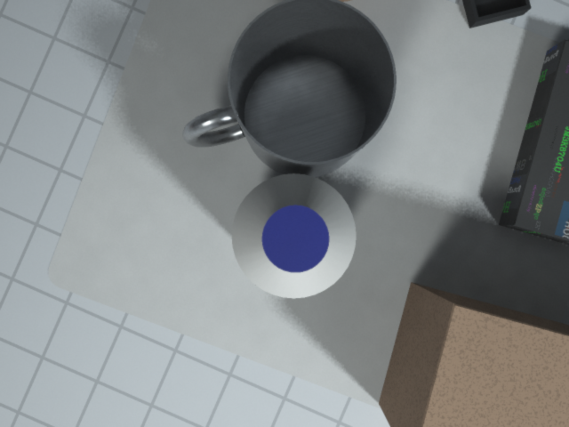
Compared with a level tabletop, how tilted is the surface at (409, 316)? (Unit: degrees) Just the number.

90

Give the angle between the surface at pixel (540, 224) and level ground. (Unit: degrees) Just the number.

0

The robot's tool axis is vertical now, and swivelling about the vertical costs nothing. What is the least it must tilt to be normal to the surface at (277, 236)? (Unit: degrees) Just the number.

0

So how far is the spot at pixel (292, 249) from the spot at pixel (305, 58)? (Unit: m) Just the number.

0.185

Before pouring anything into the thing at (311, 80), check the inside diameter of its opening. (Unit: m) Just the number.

0.087

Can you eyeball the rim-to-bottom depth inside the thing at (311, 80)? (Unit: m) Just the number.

0.092

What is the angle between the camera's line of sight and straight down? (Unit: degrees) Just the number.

1

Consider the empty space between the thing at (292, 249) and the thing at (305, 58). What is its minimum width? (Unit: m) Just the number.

0.005

